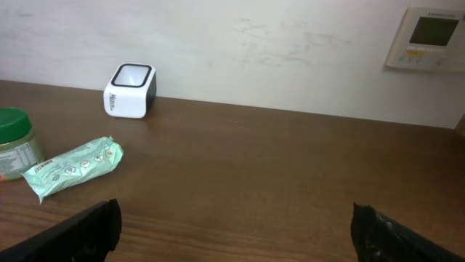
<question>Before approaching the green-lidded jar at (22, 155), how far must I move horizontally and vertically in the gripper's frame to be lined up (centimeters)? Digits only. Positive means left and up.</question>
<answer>+28.8, -9.4</answer>
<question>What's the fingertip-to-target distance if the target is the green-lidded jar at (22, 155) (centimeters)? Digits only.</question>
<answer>36.5</answer>
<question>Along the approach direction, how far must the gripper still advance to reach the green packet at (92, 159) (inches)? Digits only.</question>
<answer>8.4</answer>
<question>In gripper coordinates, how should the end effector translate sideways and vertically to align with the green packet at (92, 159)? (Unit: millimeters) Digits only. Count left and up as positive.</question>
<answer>+198, -105</answer>
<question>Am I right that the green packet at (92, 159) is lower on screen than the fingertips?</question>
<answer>no</answer>
